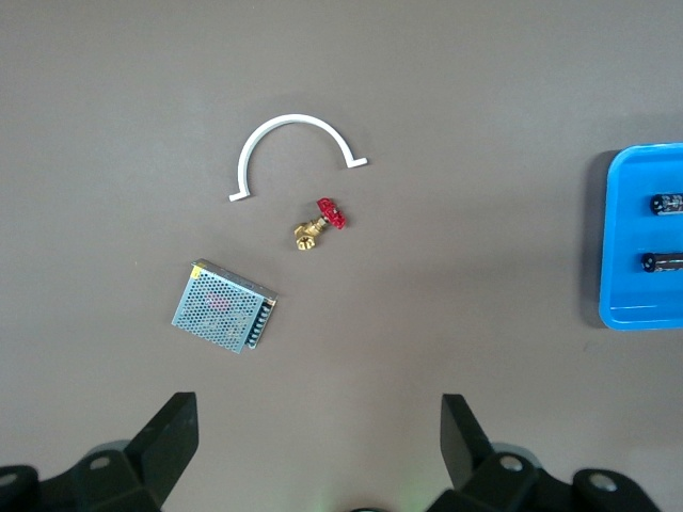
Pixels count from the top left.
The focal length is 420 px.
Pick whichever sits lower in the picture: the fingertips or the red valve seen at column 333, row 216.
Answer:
In the picture, the fingertips appear lower than the red valve seen at column 333, row 216.
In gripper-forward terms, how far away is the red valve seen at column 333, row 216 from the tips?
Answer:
Something like 40.8 cm.
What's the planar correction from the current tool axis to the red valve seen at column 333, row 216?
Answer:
Move the gripper 0.6 cm left and 8.7 cm up.
